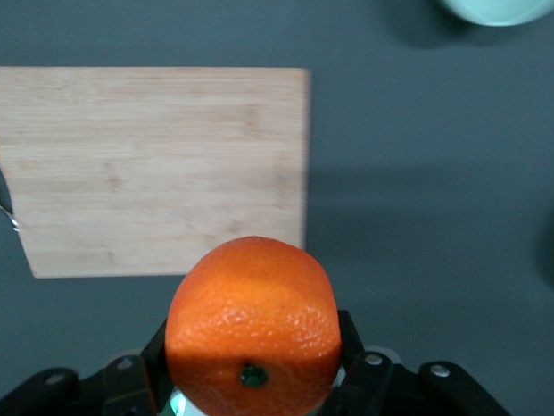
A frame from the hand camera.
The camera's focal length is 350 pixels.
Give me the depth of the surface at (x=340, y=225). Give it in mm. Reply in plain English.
Looks like 434 mm.
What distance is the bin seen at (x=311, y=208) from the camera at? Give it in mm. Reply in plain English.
I can't see the bin here.
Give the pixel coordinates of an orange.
(x=252, y=329)
